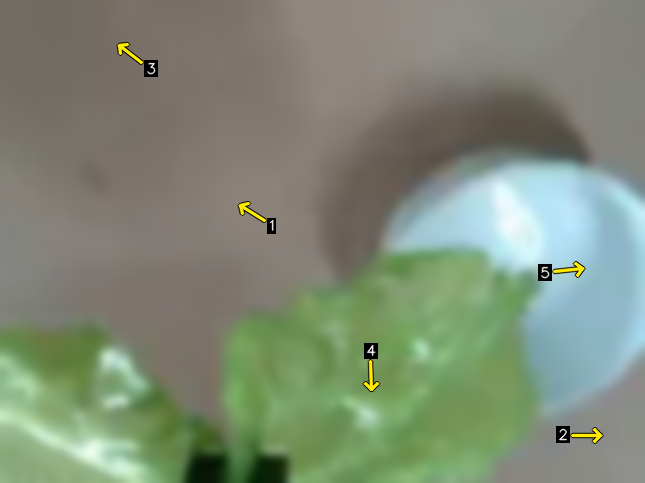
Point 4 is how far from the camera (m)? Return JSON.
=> {"result_m": 0.162}
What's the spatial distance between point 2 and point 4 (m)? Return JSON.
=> {"result_m": 0.315}
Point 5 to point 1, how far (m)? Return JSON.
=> {"result_m": 0.145}
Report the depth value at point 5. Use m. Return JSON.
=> {"result_m": 0.358}
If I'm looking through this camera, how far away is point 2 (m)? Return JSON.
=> {"result_m": 0.440}
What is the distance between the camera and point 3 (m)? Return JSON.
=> {"result_m": 0.317}
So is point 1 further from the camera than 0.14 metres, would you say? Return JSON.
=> {"result": true}
